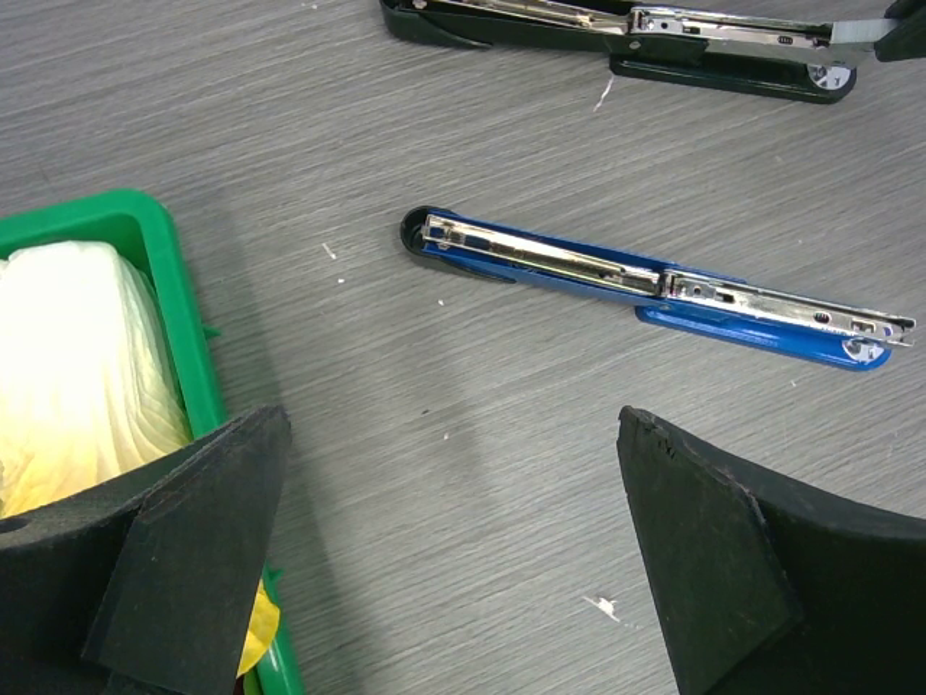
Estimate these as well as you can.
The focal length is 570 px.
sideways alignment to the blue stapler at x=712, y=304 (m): right 0.136
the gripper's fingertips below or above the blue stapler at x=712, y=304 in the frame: below
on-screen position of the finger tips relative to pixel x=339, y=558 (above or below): above
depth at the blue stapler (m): 0.299
